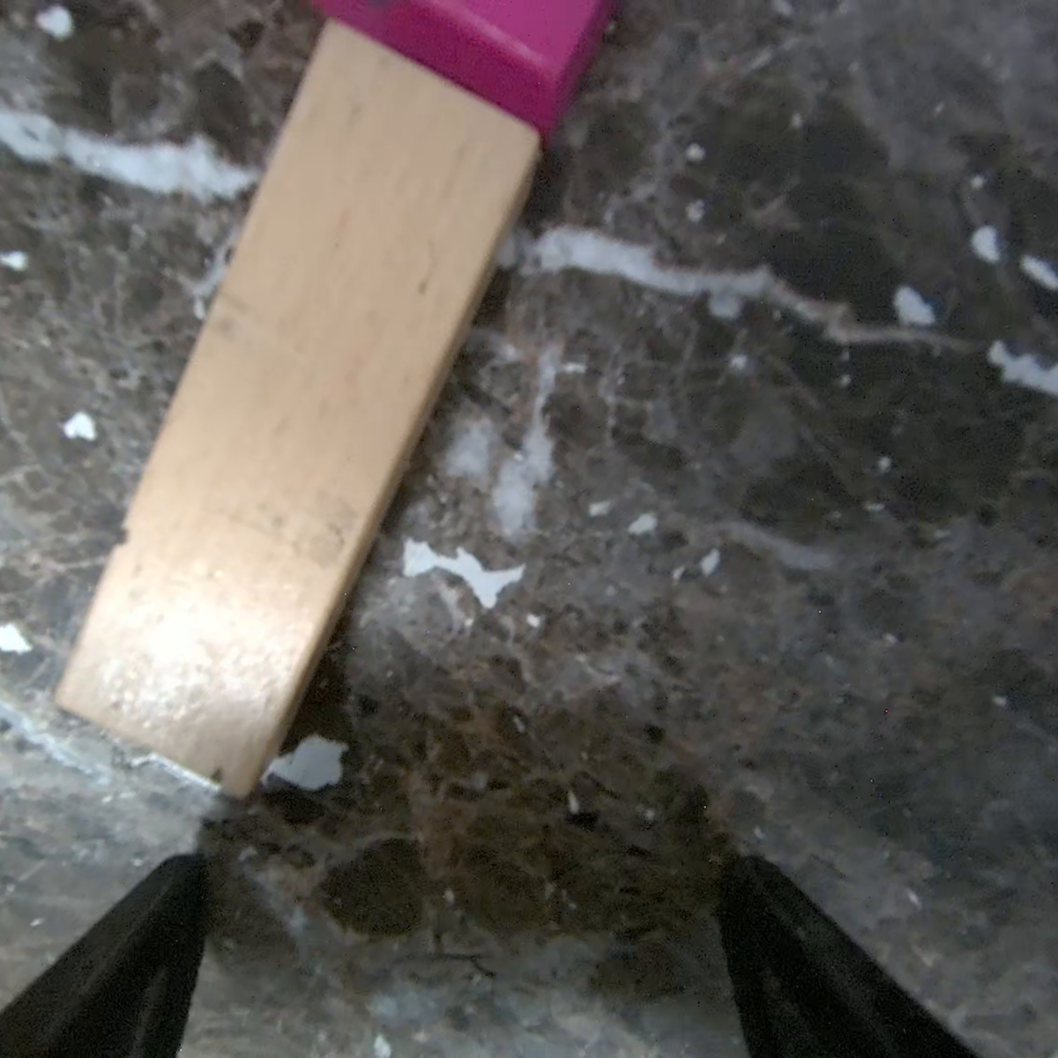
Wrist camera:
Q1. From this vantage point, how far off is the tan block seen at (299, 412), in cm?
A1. Looks like 7.7 cm.

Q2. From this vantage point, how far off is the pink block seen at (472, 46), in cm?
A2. Looks like 7.4 cm.

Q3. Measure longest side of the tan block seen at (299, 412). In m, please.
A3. 0.089 m end to end.

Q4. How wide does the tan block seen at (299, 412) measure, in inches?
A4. Roughly 1.2 in.

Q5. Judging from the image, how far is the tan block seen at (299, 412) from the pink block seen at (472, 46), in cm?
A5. Around 4.8 cm.

